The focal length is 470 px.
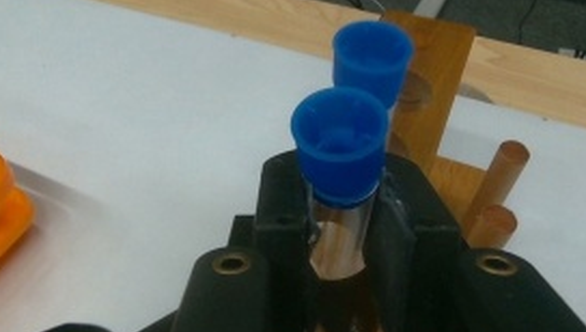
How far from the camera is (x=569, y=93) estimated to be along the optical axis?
1.000ft

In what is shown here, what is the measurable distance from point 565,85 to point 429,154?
235 millimetres

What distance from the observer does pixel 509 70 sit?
0.322m

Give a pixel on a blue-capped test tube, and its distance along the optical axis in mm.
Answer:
[337, 154], 70 mm

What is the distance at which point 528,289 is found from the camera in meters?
0.064

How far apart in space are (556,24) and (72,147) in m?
1.546

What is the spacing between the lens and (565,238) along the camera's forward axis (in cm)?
21.0

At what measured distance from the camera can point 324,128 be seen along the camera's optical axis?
0.228 feet

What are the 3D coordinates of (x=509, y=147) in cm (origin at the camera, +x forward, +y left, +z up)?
(15.0, -6.9, 0.6)

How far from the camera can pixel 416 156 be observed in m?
0.125

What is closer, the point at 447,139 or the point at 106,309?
the point at 106,309

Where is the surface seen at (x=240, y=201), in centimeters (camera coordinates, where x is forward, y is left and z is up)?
(22.7, 2.5, -1.7)

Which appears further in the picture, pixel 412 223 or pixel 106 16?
pixel 106 16

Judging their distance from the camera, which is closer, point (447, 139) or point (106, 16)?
point (447, 139)

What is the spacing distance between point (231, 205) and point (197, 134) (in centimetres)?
5.4

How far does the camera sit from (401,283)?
0.076 m

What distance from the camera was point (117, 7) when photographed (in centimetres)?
34.7

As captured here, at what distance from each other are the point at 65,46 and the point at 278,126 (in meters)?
0.168
